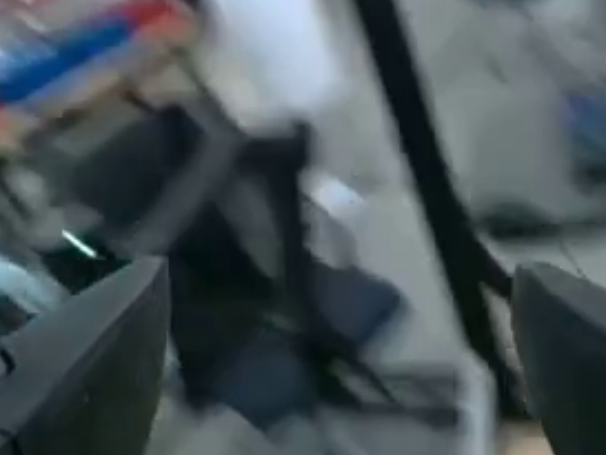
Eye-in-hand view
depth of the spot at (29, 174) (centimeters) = 233
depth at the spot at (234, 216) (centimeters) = 107
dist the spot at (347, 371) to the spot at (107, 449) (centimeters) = 96
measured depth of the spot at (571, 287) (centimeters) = 10
